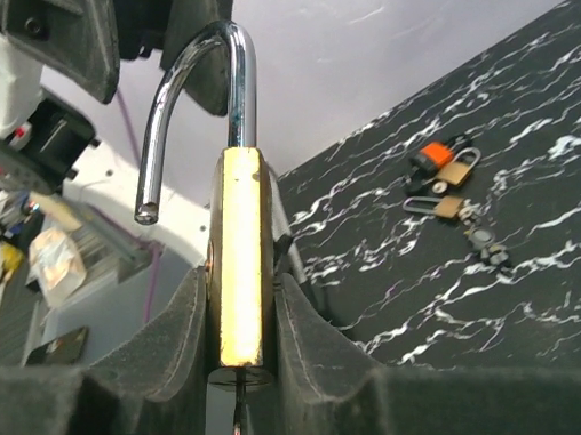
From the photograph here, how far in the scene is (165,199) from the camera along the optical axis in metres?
0.531

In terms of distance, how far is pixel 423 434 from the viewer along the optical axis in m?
0.032

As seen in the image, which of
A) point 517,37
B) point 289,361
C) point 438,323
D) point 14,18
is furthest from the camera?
point 517,37

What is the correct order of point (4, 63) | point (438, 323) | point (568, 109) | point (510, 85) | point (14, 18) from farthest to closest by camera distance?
point (510, 85) → point (568, 109) → point (438, 323) → point (4, 63) → point (14, 18)

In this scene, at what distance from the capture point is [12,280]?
2844 mm

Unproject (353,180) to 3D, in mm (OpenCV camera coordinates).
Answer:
(94, -55, 762)

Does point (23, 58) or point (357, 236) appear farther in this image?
point (357, 236)

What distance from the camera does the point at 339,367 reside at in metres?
0.079

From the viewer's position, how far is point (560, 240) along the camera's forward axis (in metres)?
0.540

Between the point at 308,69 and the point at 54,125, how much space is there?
1.412ft

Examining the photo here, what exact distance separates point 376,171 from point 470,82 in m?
0.200

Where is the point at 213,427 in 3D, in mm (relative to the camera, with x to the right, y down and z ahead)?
(-95, 256, 596)

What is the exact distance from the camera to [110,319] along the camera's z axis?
2.785ft

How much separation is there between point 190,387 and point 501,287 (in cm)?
53.0

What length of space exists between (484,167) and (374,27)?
11.41 inches

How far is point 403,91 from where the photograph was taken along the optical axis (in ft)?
2.725

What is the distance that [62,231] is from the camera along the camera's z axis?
1.025m

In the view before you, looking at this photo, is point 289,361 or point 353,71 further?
point 353,71

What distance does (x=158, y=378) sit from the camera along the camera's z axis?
0.070 metres

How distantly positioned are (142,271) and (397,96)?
54.2cm

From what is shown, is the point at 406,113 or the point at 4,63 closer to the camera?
the point at 4,63

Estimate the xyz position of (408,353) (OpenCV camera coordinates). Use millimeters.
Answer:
(126, 146, 542)

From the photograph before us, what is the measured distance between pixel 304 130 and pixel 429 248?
0.346 m
